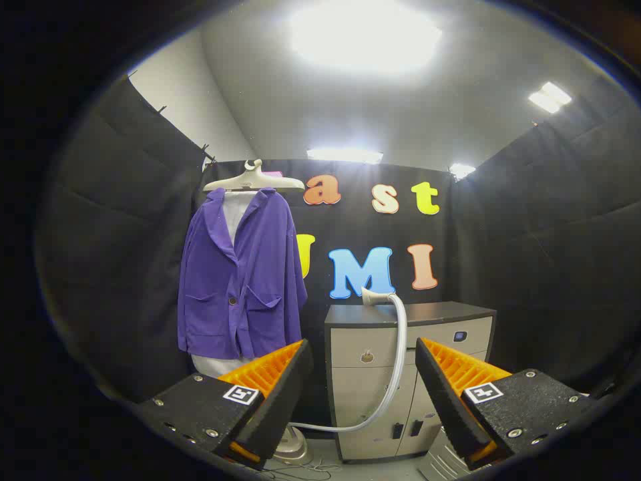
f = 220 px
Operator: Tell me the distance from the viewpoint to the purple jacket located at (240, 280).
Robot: 56.9 cm
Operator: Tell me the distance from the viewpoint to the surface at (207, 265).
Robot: 59.7 cm
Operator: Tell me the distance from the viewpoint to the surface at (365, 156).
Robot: 297.8 cm
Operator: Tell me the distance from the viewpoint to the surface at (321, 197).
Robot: 132.6 cm
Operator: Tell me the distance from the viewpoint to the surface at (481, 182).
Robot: 95.7 cm
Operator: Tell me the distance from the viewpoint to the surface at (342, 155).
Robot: 301.5 cm
